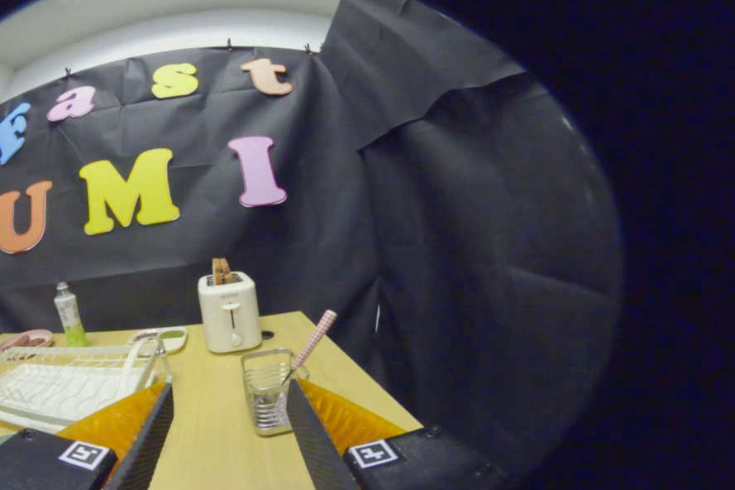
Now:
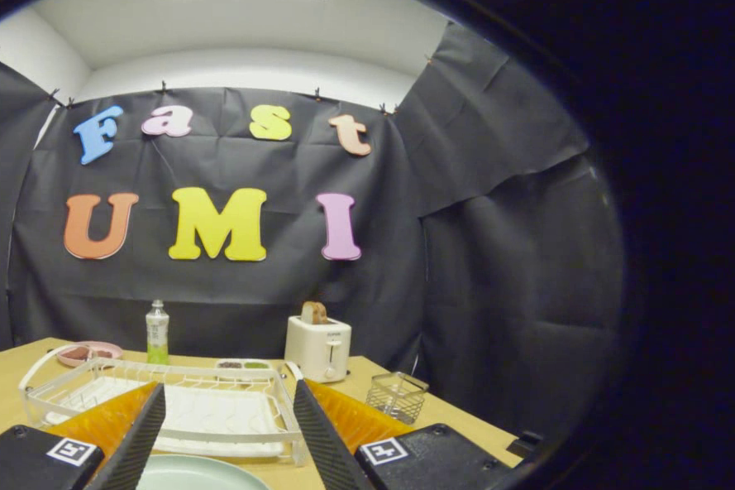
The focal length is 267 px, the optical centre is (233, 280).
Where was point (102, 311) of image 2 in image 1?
[39, 300]
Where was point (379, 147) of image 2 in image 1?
[303, 85]
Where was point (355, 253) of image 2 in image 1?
[279, 196]
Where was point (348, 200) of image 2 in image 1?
[266, 142]
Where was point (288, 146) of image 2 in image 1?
[195, 99]
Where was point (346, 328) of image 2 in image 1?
[249, 285]
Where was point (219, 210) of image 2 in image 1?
[125, 178]
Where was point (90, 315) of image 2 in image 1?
[30, 306]
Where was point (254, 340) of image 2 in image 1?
[179, 305]
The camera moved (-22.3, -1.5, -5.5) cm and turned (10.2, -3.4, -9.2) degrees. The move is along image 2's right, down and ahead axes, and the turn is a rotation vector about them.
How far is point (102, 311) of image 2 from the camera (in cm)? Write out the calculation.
In image 1: (39, 300)
Lens distortion: too large to triangulate
Estimated depth ≈ 90.9 cm
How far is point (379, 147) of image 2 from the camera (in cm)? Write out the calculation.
In image 1: (303, 85)
Lens distortion: too large to triangulate
Estimated depth ≈ 100.3 cm
